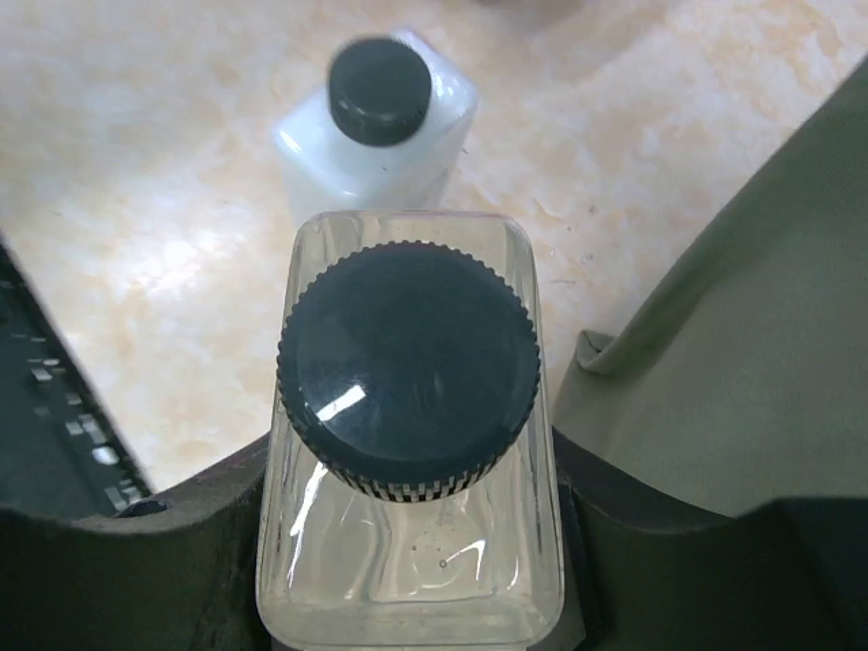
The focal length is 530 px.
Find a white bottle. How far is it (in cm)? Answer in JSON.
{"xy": [376, 136], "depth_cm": 18.1}
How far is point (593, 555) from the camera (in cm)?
7.3
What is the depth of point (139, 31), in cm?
35.8
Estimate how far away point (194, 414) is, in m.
0.313
